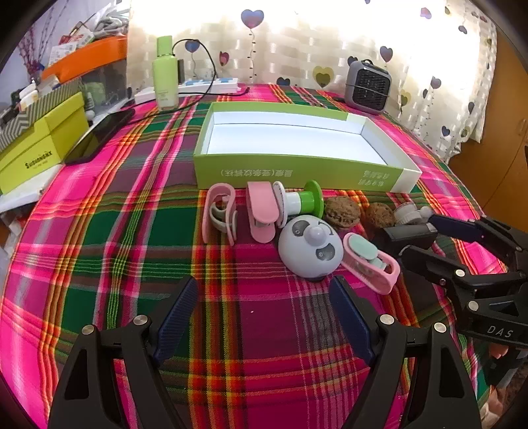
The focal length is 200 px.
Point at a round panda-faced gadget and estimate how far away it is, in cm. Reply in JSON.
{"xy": [310, 246], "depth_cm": 12.2}
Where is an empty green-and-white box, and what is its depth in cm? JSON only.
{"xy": [296, 172], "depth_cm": 16.5}
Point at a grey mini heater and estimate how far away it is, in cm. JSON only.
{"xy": [367, 86], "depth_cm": 35.3}
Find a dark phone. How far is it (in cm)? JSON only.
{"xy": [99, 135], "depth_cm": 22.8}
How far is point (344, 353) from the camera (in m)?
0.097
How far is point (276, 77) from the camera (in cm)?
47.4
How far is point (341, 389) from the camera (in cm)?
8.1
